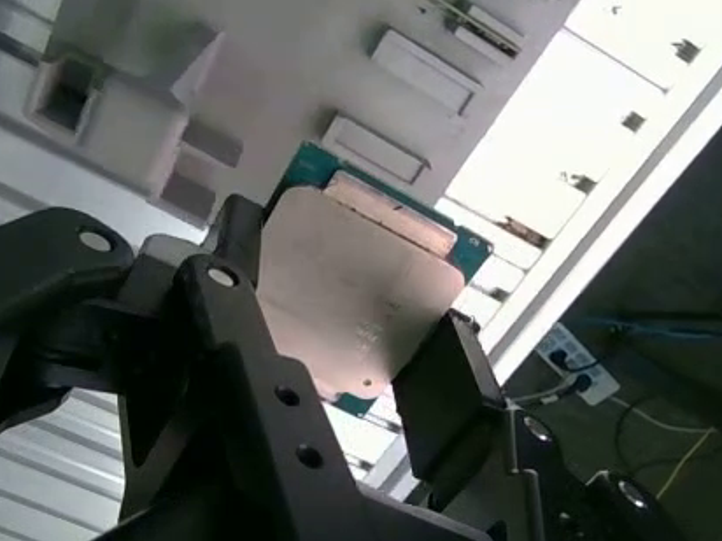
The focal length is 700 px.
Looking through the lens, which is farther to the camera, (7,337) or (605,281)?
(605,281)

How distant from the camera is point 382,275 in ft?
0.48

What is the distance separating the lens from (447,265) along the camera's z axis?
0.15 meters

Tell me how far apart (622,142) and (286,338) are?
295 mm

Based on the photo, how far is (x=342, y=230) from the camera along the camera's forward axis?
141mm

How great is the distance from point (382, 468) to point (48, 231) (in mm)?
420

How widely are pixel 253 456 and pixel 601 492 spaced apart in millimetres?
67

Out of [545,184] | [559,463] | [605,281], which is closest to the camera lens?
[559,463]

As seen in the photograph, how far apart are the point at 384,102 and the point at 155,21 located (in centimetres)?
12.1

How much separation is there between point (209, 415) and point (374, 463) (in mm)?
417

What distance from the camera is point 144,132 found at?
0.741ft

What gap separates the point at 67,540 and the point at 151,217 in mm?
292

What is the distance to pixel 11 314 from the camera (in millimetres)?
82

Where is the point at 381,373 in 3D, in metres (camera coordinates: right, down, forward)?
(0.004, 0.024, 0.158)

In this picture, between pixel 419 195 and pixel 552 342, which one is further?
pixel 552 342

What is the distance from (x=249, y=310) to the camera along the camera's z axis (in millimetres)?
104

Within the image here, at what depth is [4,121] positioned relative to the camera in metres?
0.36

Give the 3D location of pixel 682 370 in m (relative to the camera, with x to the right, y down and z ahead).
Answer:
(0.637, 0.201, 1.425)

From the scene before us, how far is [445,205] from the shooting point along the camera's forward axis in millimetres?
399

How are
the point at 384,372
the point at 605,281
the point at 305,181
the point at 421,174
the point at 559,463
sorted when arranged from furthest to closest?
1. the point at 605,281
2. the point at 421,174
3. the point at 384,372
4. the point at 305,181
5. the point at 559,463

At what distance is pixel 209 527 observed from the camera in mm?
73

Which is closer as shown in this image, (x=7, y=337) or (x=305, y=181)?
(x=7, y=337)

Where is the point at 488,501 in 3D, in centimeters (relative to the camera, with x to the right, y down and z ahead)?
(2.0, 3.6, 10.8)
